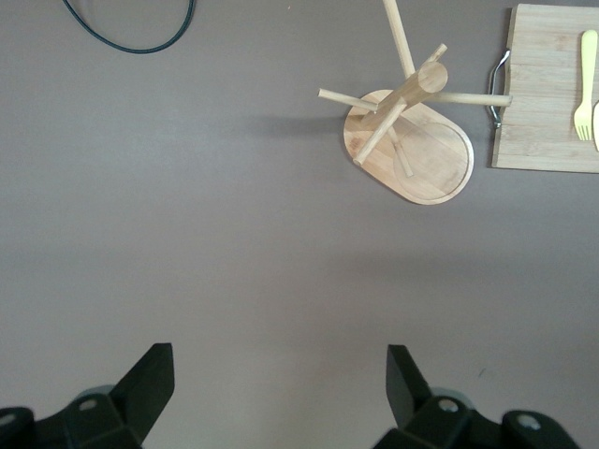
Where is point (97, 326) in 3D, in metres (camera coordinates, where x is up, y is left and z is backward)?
(-0.170, 0.353, -0.621)

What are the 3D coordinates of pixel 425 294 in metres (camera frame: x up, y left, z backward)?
(-0.112, -0.209, -0.615)

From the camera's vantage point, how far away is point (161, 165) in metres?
0.58

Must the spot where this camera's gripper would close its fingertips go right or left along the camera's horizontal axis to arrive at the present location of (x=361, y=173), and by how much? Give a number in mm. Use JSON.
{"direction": "right", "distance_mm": 105}

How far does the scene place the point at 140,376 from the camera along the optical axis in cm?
12.2

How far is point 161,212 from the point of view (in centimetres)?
59.1

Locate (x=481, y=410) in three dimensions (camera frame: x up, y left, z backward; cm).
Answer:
(-32.8, -32.3, -64.9)

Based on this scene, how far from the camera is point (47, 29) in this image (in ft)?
1.80

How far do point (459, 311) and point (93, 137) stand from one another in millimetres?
669

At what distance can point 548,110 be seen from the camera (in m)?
0.55

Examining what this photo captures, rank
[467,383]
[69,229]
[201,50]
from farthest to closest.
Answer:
[467,383] → [69,229] → [201,50]

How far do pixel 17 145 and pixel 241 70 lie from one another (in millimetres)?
378

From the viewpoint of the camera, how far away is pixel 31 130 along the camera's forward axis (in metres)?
0.57

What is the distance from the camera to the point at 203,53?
0.56 meters

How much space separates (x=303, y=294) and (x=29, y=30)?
1.933ft

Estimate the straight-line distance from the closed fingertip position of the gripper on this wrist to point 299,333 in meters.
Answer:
0.47

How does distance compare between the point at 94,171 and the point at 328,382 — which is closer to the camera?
the point at 94,171

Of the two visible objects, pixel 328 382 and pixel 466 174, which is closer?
pixel 466 174

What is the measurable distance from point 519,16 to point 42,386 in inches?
38.96

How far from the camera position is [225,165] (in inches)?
22.85

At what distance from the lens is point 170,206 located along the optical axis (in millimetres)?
590

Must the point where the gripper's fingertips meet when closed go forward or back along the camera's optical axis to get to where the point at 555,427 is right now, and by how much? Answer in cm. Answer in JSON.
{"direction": "back", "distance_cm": 6.9}

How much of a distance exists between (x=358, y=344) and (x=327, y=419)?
15.4 centimetres

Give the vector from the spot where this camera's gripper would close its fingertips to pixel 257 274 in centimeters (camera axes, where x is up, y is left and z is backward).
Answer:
(-1.5, 6.4, -44.4)

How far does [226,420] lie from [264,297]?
0.24 m

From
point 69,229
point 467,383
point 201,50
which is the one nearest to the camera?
point 201,50
